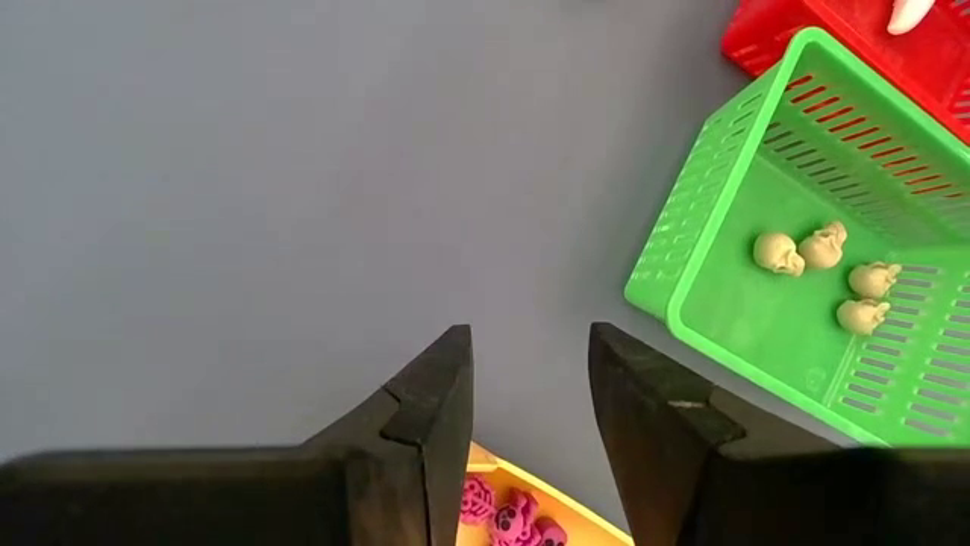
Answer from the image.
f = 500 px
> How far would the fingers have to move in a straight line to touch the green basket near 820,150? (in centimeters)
17.5 centimeters
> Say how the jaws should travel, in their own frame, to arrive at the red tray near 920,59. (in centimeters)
right: 20.5 centimeters, then up: 7.0 centimeters, then forward: 16.6 centimeters
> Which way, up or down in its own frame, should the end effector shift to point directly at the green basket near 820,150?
up
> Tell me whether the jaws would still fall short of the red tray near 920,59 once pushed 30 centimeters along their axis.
no
